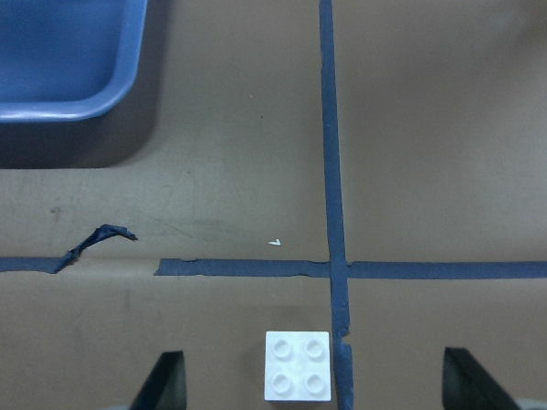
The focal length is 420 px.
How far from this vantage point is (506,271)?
0.246 metres

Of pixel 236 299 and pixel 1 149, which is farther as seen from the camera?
pixel 1 149

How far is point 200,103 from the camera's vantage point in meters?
0.295

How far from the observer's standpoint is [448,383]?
13.9cm

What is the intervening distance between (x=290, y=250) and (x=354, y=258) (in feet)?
0.125

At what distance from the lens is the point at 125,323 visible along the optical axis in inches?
9.31

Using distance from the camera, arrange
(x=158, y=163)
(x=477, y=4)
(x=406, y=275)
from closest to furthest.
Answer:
1. (x=406, y=275)
2. (x=158, y=163)
3. (x=477, y=4)

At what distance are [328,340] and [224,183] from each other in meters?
0.116

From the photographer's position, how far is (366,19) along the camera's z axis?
326 mm

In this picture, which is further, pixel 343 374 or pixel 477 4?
pixel 477 4

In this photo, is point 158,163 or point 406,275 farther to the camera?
point 158,163

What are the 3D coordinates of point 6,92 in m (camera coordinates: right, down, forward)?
(-0.187, -0.079, 0.300)

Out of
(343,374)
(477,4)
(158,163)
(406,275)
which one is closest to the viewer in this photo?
(343,374)

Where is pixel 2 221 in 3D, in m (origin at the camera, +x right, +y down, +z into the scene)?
(-0.166, 0.010, 0.261)

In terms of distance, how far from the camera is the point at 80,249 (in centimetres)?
25.3

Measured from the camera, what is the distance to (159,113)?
29.1 cm

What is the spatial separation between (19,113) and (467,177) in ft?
0.902

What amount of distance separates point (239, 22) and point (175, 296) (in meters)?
0.211

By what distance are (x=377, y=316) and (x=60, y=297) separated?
0.179 meters

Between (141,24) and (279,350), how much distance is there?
0.732 feet

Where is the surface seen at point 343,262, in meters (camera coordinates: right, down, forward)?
(0.041, 0.034, 0.249)

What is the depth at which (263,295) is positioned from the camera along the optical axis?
0.242 meters

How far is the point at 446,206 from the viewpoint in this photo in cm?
26.3
